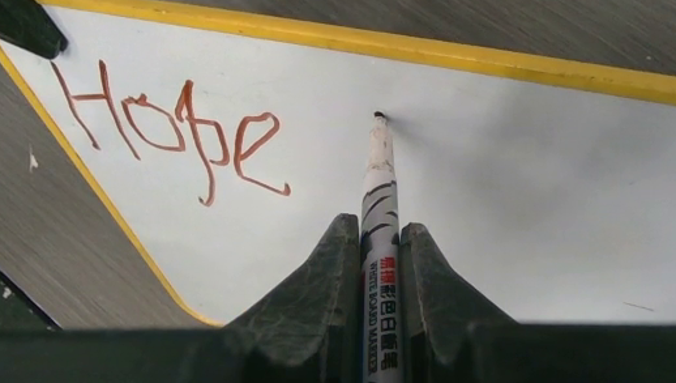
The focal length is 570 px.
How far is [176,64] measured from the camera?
210 mm

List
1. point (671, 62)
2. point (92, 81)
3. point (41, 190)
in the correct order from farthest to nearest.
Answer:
point (41, 190) → point (671, 62) → point (92, 81)

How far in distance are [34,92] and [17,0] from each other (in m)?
0.063

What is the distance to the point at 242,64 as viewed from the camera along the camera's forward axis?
196 millimetres

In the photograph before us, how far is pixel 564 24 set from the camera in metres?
0.350

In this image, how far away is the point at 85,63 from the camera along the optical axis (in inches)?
9.12

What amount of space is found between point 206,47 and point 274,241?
0.112 m

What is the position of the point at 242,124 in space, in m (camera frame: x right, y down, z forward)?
(-0.036, -0.026, 0.221)

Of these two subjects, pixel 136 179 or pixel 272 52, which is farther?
pixel 136 179

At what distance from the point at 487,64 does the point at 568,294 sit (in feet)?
0.363

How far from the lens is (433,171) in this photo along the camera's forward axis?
19.6 centimetres

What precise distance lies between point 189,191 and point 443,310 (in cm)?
20.9

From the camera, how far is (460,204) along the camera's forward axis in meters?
0.203

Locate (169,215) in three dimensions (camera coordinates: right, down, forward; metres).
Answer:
(-0.086, 0.012, 0.302)

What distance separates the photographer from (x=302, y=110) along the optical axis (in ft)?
0.659

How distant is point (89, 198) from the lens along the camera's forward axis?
48.8 centimetres

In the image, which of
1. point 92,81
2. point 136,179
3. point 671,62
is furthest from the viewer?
point 671,62

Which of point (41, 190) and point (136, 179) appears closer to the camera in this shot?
point (136, 179)

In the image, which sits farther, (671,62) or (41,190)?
(41,190)

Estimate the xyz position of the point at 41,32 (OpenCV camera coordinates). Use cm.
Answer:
(-10.9, -5.9, 21.6)

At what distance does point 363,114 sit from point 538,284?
9.9 centimetres

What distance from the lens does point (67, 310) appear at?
50.4 centimetres

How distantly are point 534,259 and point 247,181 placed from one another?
0.124m
